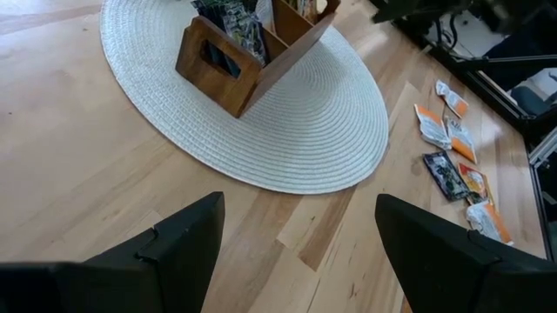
Prompt: Is the spot at <83, 183> farther from the camera than the tray at pixel <246, 56>, or is it the other way around?
Response: the tray at pixel <246, 56>

Prompt: Next, the distance between the spot at <493, 16> and the tray at pixel <246, 56>. Spell it out.
Response: twenty-two centimetres

Prompt: The spot at <266, 176> — depth? Spell it out.
Response: twenty-six centimetres

Prompt: How far does the camera sit from the loose tea at pixel <446, 176>? Spell it out.
Response: forty centimetres

Prompt: Report the depth value at the spot at <429, 269>. Spell it out.
Response: eight centimetres

Prompt: quick q: the spot at <493, 16> under 10 centimetres from the cam? (Y/N)
Response: N

